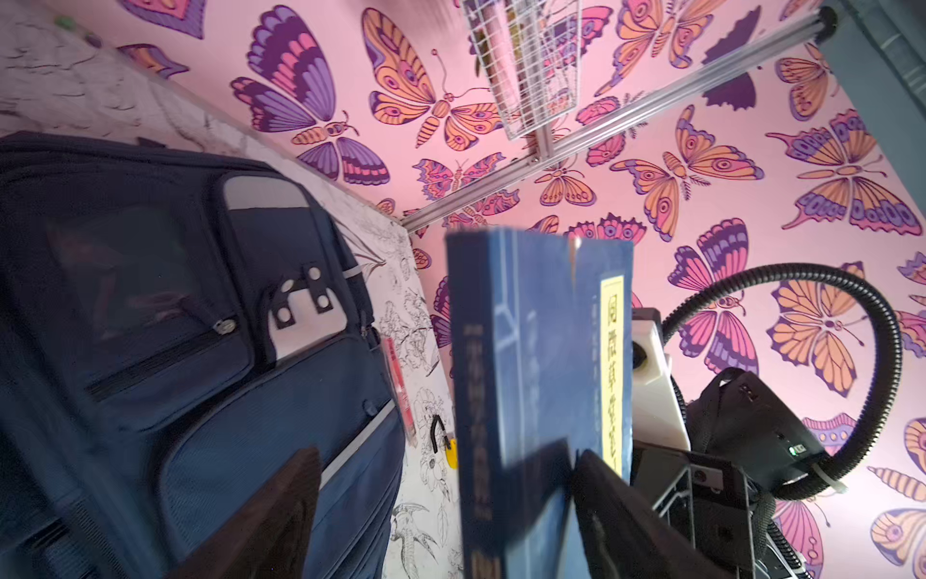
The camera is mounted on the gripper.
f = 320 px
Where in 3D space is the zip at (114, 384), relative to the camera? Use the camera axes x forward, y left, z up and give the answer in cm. [20.2, 20.6, -6.0]
